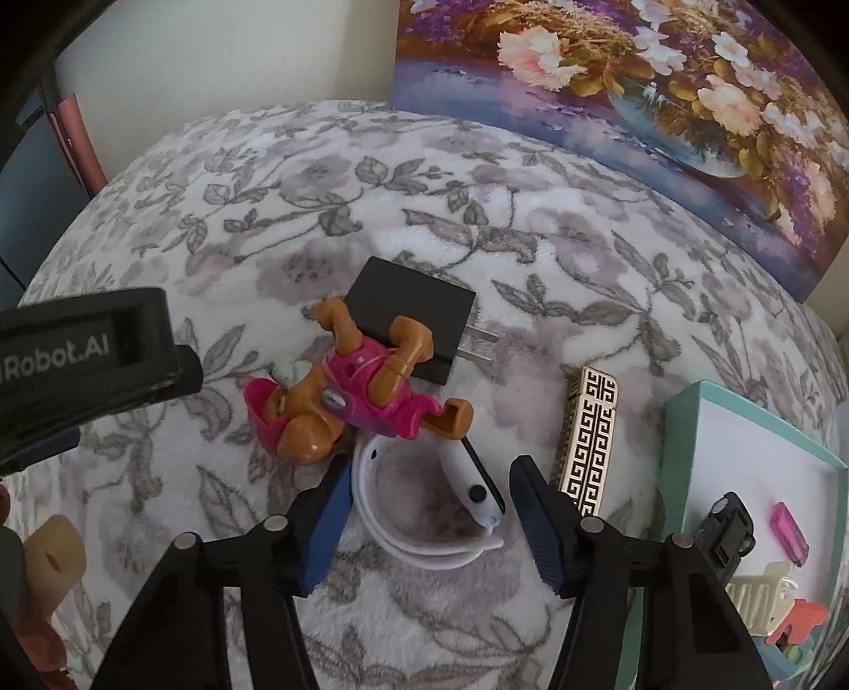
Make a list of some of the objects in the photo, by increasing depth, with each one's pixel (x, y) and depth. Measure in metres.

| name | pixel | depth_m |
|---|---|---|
| white wristband | [474, 489] | 0.097 |
| pink plastic piece | [348, 377] | 0.102 |
| pink plastic piece | [257, 391] | 0.110 |
| gold patterned lighter | [579, 471] | 0.116 |
| black power adapter | [384, 291] | 0.132 |

